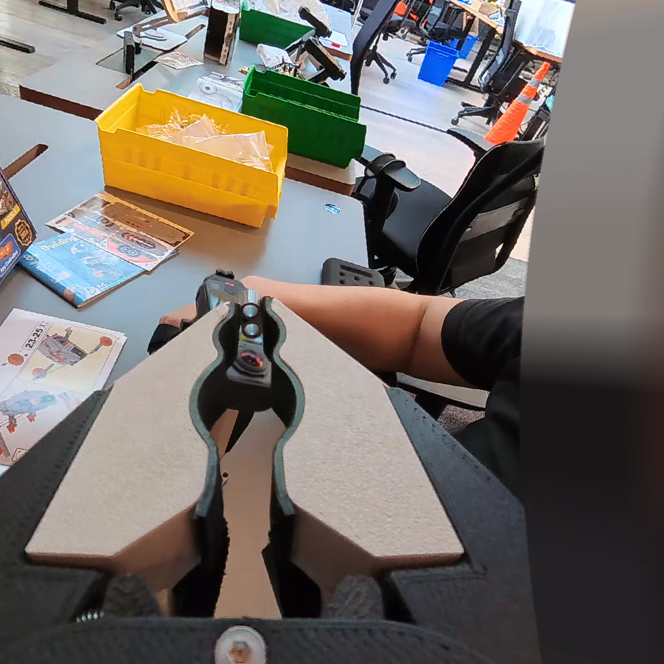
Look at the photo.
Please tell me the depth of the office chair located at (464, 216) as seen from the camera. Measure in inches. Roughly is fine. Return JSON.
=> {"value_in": 48}
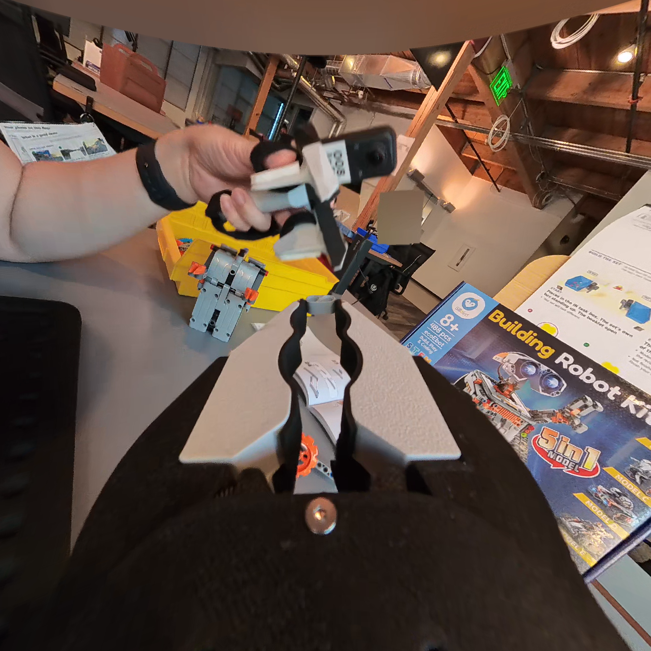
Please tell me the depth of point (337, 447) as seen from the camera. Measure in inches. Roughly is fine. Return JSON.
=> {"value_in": 12}
